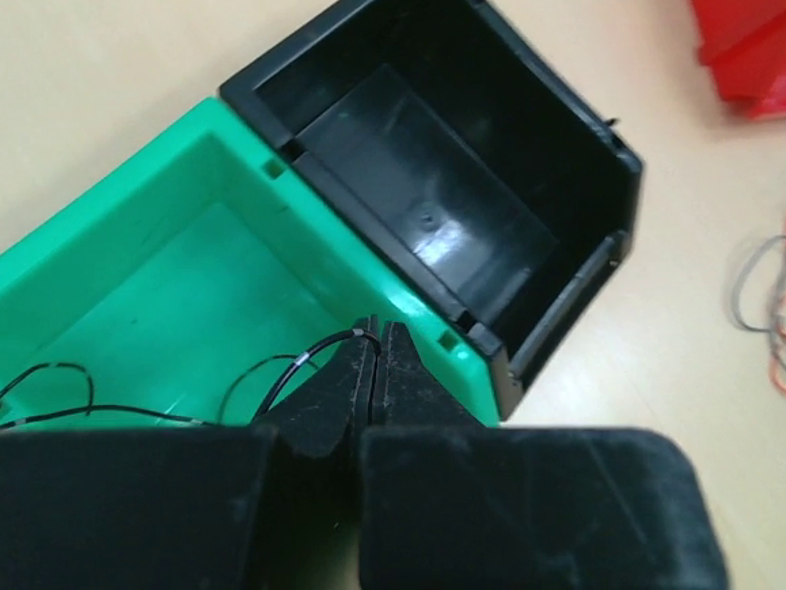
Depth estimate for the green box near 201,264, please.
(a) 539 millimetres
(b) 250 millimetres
b
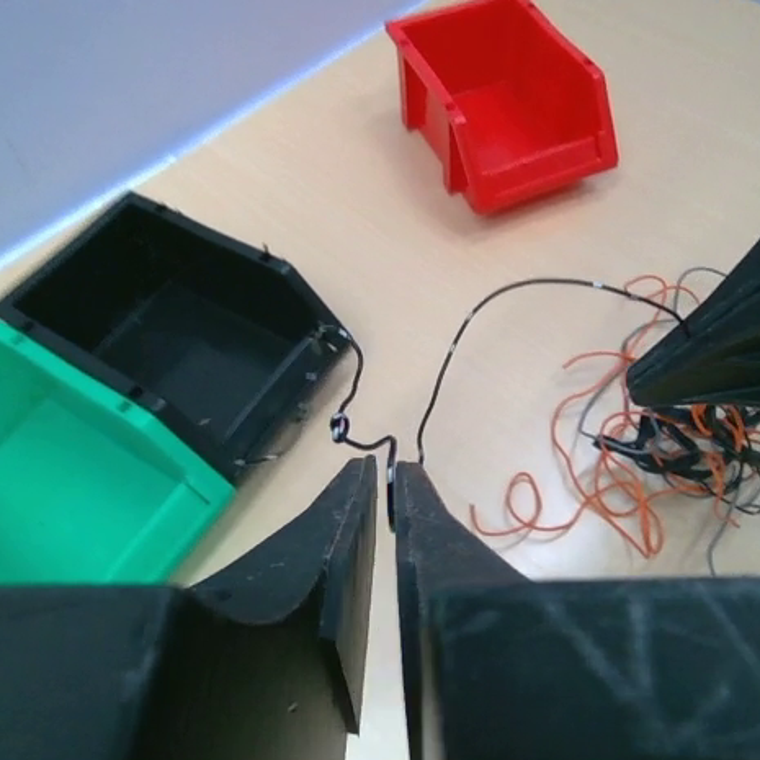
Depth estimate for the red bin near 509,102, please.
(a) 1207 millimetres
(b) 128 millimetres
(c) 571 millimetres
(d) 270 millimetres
c
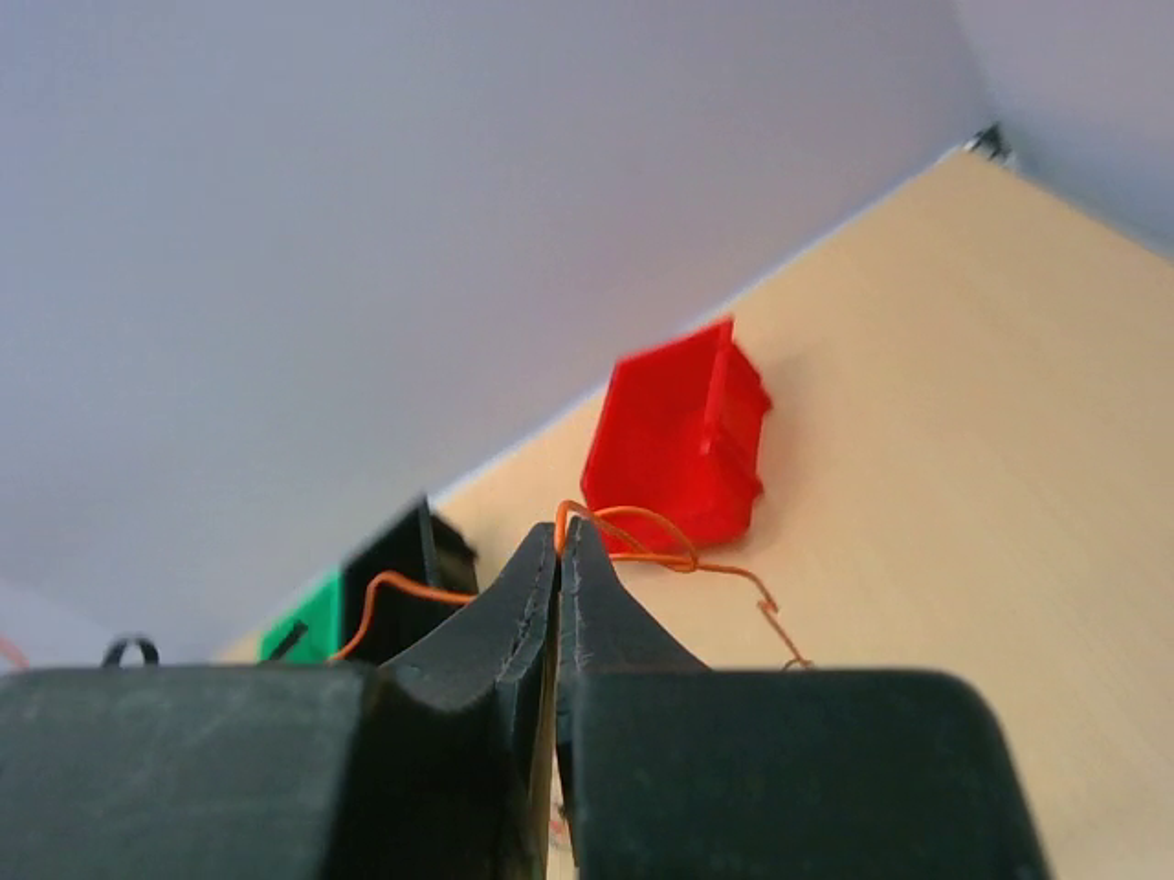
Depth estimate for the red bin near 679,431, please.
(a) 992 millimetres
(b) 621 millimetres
b
